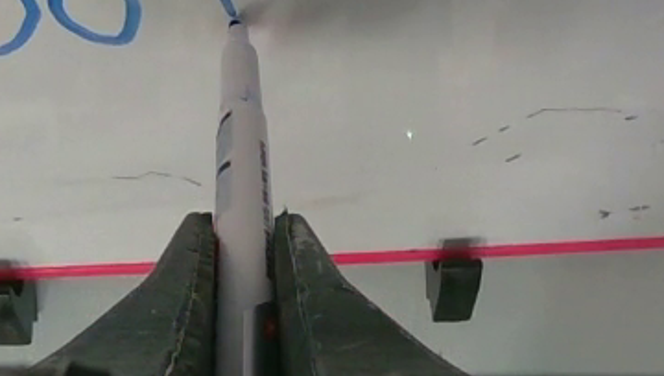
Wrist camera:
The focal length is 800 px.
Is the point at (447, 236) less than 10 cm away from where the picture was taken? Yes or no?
No.

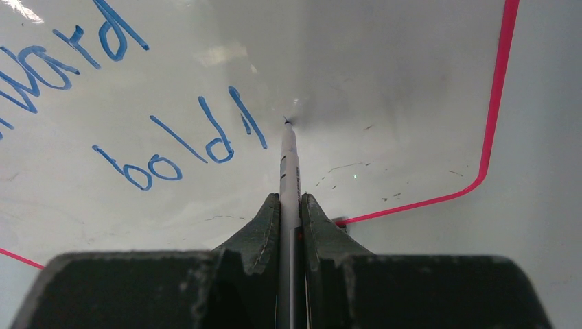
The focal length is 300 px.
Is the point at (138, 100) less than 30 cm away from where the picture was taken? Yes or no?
Yes.

